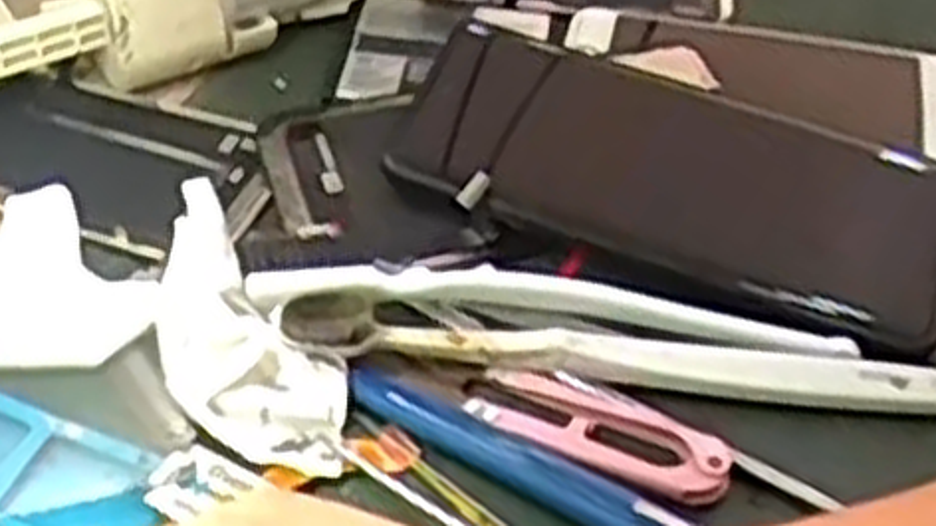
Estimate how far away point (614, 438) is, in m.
0.378
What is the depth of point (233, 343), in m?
0.393
